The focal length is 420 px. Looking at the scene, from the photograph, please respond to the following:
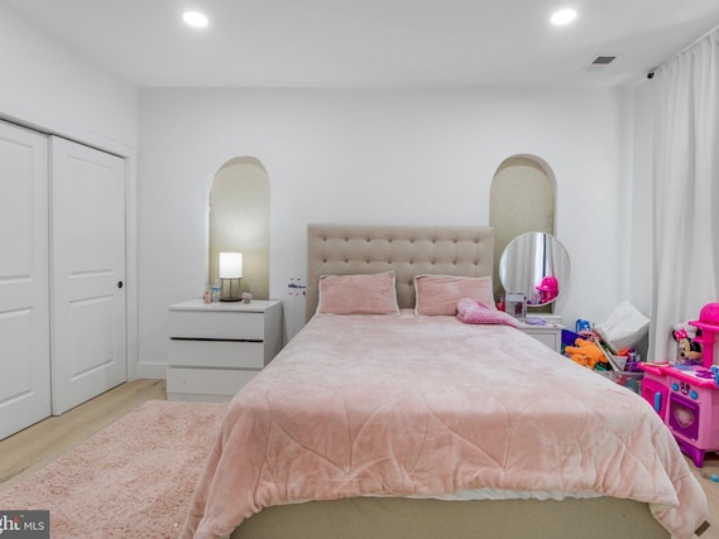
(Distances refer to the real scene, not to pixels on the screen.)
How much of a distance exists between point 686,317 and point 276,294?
305cm

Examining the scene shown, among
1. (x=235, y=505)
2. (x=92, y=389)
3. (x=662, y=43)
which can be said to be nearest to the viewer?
(x=235, y=505)

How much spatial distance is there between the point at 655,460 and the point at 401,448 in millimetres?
845

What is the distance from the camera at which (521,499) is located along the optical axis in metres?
1.40

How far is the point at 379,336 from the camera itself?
2377 millimetres

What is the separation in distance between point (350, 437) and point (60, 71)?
122 inches

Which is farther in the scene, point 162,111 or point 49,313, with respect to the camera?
point 162,111

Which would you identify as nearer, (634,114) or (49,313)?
(49,313)

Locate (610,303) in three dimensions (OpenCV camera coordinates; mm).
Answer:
(2156, 293, 3551)

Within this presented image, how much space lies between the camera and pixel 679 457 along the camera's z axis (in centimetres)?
142

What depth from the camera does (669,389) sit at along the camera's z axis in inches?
99.2

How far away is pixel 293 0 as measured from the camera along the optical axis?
233 cm

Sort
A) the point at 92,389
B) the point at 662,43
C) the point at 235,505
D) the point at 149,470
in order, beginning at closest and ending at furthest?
the point at 235,505 < the point at 149,470 < the point at 662,43 < the point at 92,389

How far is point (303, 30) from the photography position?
2651 mm

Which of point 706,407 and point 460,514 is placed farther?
point 706,407

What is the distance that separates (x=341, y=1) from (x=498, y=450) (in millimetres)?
2363

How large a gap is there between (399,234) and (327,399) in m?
2.21

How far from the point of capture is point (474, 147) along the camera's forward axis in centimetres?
355

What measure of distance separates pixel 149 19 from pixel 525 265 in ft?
10.6

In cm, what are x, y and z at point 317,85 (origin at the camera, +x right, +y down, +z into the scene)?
(-35, -155, 352)

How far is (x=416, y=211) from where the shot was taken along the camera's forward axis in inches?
142

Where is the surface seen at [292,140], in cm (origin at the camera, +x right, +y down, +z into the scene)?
(-58, -111, 363)

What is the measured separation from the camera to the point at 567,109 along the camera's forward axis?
11.5ft
